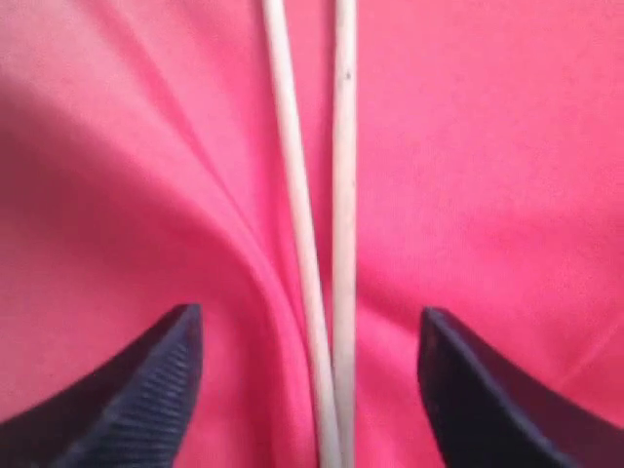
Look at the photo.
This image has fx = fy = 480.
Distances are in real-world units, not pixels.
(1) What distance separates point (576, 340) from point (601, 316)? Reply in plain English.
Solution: That's roughly 1.0 cm.
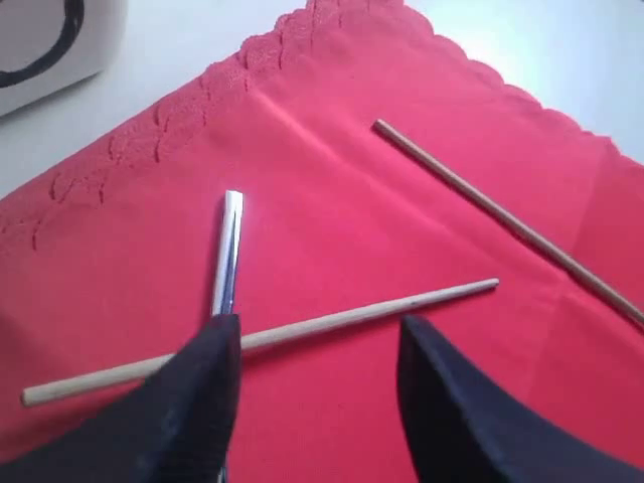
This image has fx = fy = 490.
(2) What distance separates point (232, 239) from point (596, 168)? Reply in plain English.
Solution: That's roughly 29.3 cm.
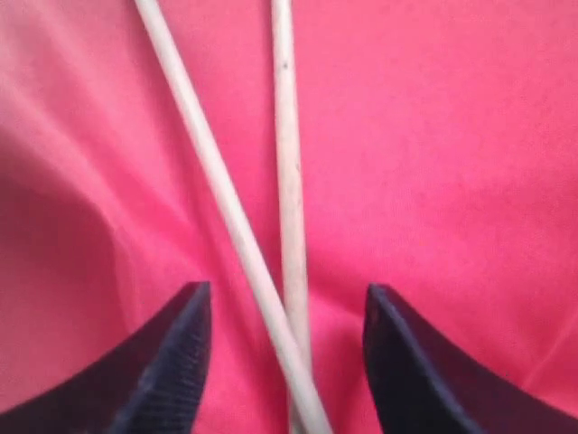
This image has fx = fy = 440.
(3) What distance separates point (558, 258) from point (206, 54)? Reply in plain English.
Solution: That's roughly 12.0 cm.
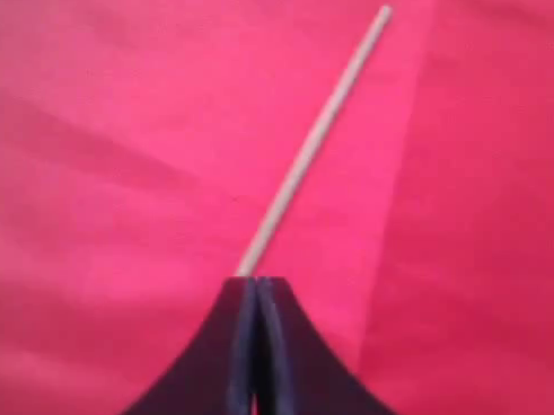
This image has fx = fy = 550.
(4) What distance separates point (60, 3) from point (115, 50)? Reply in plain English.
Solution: That's roughly 3.2 cm.
